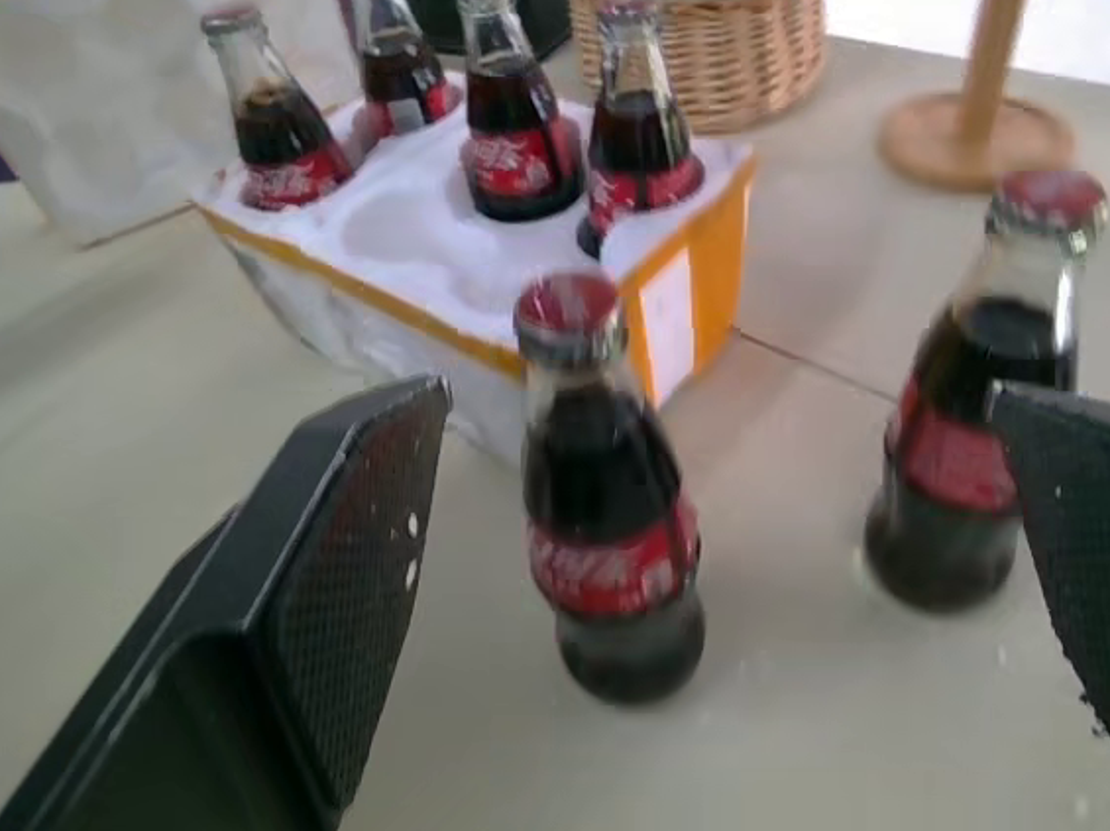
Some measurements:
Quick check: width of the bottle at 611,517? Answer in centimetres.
Approximately 4.6 cm.
